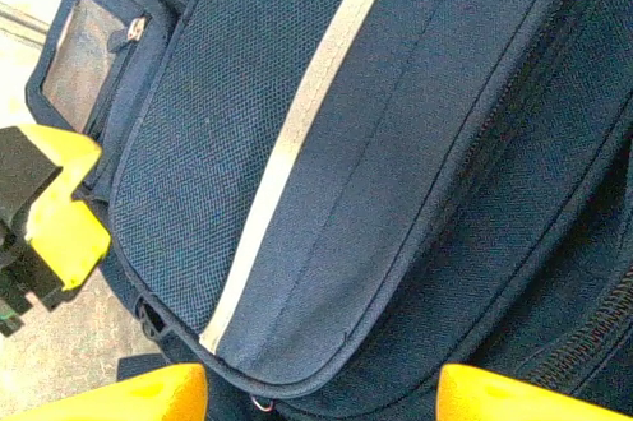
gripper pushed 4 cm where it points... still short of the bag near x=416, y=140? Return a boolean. true
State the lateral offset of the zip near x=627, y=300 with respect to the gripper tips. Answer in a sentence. To line the gripper up with the zip near x=627, y=300, it needs to move 7.4 cm to the right.
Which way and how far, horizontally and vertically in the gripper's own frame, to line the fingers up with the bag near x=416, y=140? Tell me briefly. Move 2.9 cm to the right and 2.2 cm up.
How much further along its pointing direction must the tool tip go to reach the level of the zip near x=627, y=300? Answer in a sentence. Along the tool axis, the zip near x=627, y=300 sits beyond the tool tip by 2.9 cm.
